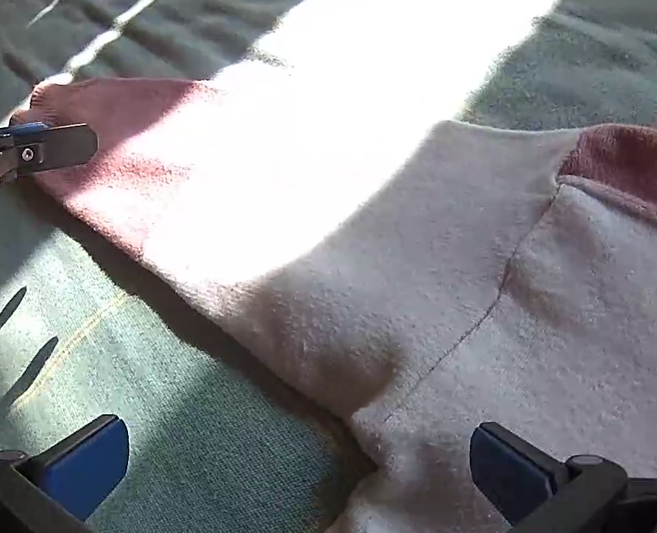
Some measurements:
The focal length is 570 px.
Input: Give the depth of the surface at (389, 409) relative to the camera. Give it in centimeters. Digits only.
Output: 19.2
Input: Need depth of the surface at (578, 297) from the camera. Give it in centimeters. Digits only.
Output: 19.3
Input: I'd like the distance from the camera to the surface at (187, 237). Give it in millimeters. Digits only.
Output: 276
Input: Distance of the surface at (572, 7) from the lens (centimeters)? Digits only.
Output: 28.4
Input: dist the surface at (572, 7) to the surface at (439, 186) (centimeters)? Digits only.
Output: 15.5
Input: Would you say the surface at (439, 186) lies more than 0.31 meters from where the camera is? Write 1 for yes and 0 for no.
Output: 0
